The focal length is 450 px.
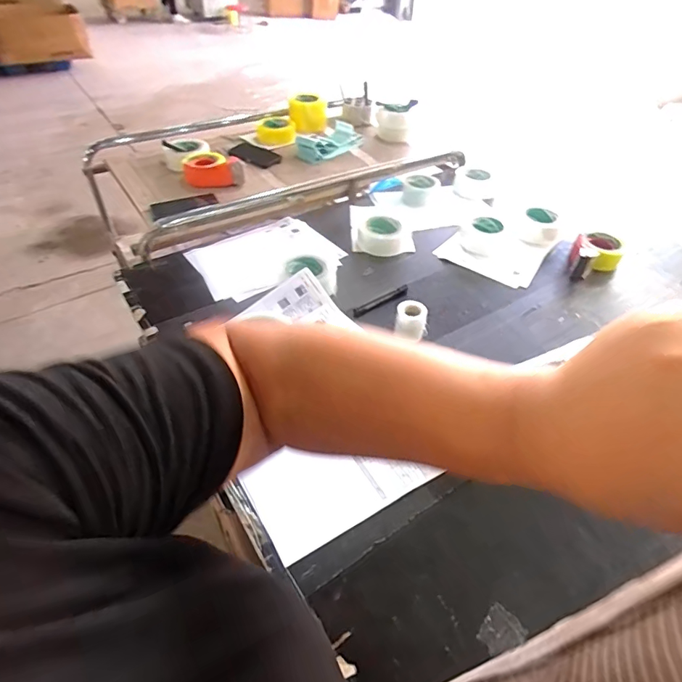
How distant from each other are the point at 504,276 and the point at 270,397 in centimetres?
89.0

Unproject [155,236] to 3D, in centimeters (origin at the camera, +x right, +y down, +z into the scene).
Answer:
(-45.8, -25.9, 110.5)

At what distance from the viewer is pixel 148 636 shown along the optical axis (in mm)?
189

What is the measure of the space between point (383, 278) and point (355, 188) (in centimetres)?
45.6

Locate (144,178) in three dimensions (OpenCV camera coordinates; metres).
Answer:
(-0.614, -0.508, 1.394)

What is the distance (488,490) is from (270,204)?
3.056ft

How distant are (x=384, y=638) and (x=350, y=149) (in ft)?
4.569

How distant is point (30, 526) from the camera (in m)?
0.168

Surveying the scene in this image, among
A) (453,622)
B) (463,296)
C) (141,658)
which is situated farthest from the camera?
(463,296)

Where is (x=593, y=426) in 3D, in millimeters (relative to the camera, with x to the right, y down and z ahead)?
(100, 34, 177)

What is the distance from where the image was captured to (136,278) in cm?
108.6

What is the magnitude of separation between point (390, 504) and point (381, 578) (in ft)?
0.312

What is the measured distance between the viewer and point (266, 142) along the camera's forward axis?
155.7cm

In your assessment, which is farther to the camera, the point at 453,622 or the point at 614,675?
the point at 453,622

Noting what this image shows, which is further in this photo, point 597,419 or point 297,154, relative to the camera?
point 297,154

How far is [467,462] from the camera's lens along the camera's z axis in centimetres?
22.2

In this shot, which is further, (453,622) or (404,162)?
(404,162)

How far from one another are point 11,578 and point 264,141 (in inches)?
63.27

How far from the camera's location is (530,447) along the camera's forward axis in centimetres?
19.7

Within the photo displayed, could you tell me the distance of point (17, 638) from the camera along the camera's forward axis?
152mm

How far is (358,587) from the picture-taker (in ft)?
1.815

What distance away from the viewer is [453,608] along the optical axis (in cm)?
53.3

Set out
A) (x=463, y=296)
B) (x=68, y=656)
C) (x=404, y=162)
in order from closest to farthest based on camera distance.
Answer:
1. (x=68, y=656)
2. (x=463, y=296)
3. (x=404, y=162)
